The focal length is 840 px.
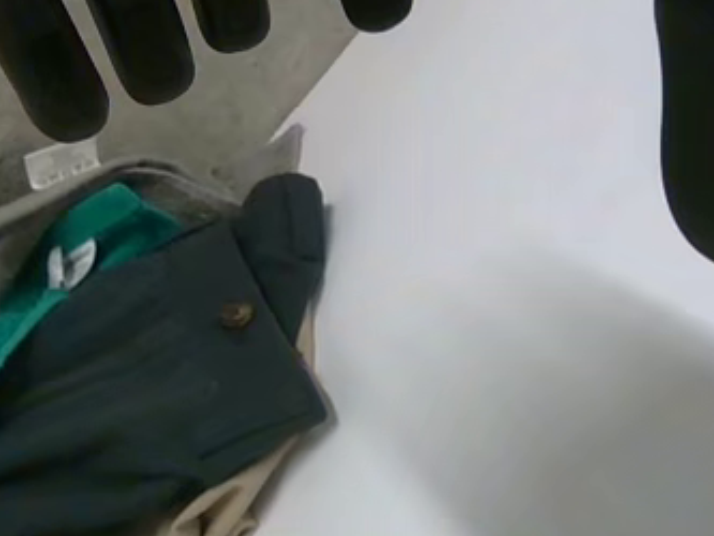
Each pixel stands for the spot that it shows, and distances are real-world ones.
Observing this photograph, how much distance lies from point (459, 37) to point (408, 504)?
318 mm

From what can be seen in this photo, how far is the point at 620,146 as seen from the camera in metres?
0.327

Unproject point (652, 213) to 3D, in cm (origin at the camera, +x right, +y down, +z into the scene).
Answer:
(10.2, -1.9, 29.2)

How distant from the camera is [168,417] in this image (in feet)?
1.119

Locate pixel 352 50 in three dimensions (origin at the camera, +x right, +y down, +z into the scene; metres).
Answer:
(-0.004, -0.179, 0.684)

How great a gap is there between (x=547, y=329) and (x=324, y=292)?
0.165m

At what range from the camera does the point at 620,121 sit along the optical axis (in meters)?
0.336

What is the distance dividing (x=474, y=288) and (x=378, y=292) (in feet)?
0.219

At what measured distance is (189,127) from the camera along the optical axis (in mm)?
684

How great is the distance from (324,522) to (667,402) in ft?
0.469

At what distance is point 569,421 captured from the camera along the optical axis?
0.266 meters

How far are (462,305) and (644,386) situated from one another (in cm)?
10.3

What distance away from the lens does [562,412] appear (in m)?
0.270

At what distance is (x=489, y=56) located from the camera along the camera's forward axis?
0.465 meters

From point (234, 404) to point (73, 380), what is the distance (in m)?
0.091

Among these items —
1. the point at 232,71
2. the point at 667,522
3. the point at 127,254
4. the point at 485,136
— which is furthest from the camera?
the point at 232,71

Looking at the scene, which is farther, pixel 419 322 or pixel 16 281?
pixel 16 281

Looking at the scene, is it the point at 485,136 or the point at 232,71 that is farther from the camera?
the point at 232,71

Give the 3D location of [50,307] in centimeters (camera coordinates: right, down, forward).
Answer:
(-15.5, 2.0, 42.4)

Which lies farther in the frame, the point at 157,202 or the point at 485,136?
the point at 157,202

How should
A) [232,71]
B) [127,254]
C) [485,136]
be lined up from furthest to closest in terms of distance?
[232,71]
[127,254]
[485,136]

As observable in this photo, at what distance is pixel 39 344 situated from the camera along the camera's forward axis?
40.5cm

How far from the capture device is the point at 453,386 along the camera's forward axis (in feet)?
1.041
